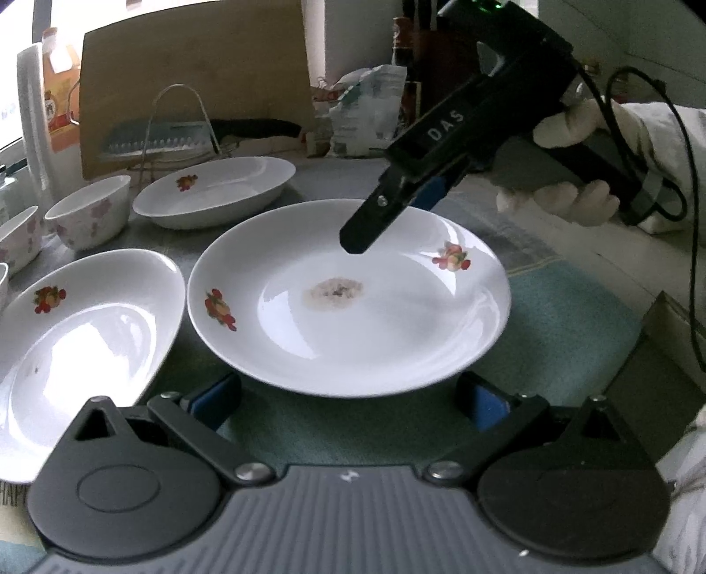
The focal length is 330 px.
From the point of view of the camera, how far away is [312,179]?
1.289ft

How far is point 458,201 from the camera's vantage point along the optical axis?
0.34 m

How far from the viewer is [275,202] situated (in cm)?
33.4

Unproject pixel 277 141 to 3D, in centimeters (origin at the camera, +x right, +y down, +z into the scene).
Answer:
(-11.2, -23.6, 46.1)

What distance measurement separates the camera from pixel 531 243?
10.65 inches

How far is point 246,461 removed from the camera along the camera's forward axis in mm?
63

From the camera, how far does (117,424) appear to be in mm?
67

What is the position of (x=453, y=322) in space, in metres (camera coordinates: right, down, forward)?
(0.057, 0.016, 0.173)

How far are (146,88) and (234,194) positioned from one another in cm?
23.1

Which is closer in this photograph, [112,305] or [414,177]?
[414,177]

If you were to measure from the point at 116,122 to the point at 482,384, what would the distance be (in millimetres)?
506

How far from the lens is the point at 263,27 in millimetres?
356

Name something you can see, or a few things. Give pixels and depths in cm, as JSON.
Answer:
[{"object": "white flowered bowls", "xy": [91, 210], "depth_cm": 23.1}, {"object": "grey-green checked cloth", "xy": [552, 336], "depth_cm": 17.6}]

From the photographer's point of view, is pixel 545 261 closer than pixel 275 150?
Yes

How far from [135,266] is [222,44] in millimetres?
375

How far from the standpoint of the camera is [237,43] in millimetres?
352

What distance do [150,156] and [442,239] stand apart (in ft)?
1.29

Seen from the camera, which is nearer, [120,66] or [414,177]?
[414,177]
